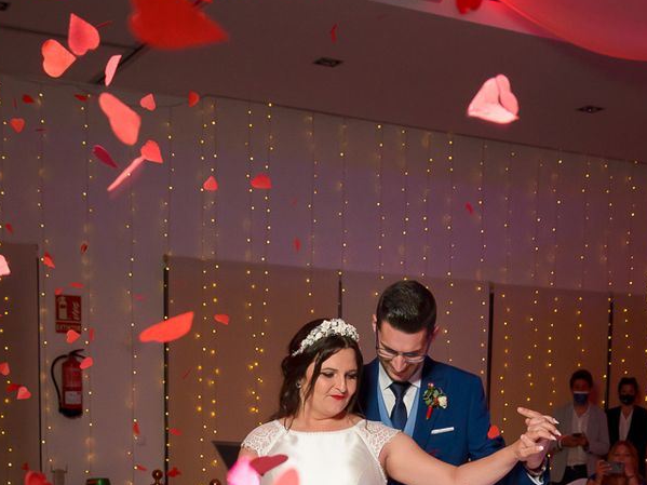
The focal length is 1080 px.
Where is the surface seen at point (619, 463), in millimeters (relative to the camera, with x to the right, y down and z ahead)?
(1815, 1358, 6581)

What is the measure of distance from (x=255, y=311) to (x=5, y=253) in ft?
5.68

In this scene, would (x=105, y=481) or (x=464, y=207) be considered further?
(x=464, y=207)

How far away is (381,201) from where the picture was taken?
812 cm

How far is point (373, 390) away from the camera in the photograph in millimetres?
3441

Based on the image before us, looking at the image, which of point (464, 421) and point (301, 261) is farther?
point (301, 261)

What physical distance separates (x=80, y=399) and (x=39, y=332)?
1.65ft

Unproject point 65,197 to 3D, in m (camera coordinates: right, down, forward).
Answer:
(-1.66, -0.29, 6.93)

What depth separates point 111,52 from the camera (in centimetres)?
626

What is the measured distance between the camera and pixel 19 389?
6602 millimetres

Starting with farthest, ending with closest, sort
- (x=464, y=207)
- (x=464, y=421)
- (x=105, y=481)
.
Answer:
1. (x=464, y=207)
2. (x=105, y=481)
3. (x=464, y=421)

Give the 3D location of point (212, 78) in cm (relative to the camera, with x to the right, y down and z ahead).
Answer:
(-71, -104, 683)

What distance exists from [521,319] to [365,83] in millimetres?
2788

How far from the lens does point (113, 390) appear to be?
23.0 ft

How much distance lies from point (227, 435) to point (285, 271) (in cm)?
121

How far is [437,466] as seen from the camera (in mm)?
3025

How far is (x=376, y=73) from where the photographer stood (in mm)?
6524

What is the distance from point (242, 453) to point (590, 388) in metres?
5.64

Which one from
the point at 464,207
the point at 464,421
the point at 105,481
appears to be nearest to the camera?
the point at 464,421

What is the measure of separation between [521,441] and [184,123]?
4.99 meters

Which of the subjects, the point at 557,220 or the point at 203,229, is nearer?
the point at 203,229

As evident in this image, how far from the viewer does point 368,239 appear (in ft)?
26.4

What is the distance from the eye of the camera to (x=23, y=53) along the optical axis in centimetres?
633
